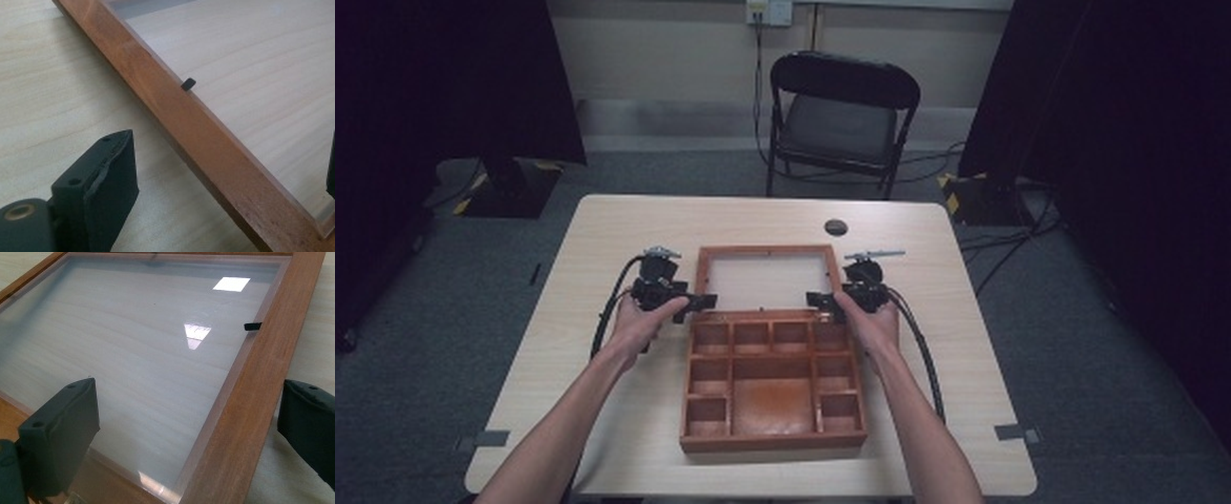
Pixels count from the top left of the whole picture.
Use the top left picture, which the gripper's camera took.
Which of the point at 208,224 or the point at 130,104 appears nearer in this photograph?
the point at 208,224

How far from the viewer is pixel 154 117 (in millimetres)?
100

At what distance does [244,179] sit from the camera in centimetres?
8.8

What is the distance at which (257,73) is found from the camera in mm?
173

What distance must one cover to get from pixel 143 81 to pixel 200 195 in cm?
6.0

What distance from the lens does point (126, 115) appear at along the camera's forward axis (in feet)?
0.471

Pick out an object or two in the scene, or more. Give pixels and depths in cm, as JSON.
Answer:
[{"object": "rail", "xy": [202, 134], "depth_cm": 9.5}]

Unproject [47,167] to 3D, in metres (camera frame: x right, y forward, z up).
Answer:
(-0.051, 0.126, -0.018)

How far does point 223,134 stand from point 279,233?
3.7cm

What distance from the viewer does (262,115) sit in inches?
6.22

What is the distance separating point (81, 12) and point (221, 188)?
0.363ft

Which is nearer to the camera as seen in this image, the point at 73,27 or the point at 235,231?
the point at 235,231

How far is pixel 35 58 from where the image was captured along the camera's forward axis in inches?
5.92

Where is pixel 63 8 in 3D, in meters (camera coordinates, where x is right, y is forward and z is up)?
(-0.051, 0.146, 0.059)

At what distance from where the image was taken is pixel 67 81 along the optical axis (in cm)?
14.7

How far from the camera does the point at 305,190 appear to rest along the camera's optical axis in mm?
139

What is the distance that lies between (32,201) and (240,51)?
0.505 feet

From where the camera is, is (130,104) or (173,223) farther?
(130,104)
